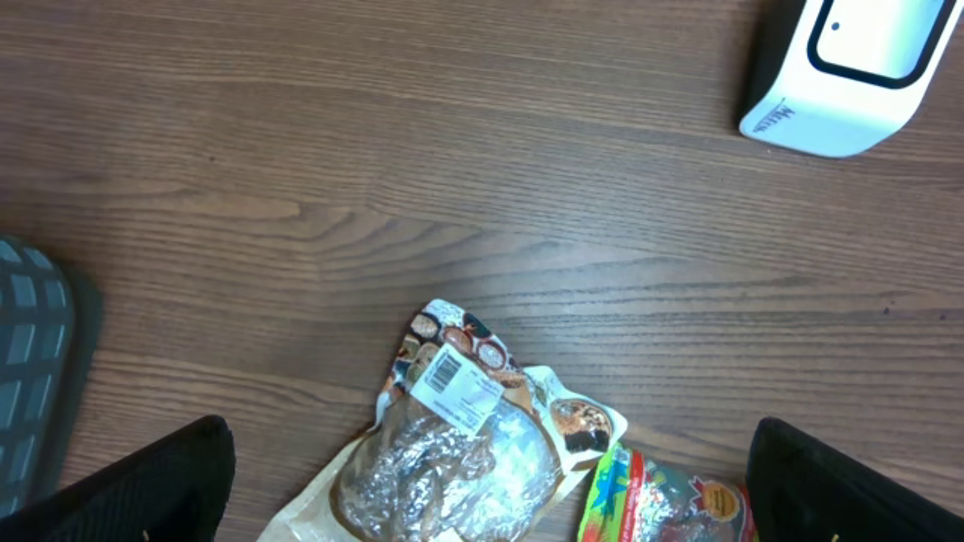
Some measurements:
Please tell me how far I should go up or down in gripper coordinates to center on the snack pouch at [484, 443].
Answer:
Down 15.5 cm.
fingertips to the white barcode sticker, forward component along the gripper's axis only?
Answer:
About 17.2 cm.
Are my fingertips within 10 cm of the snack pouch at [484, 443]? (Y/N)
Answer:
N.
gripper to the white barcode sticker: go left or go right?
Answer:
Left.
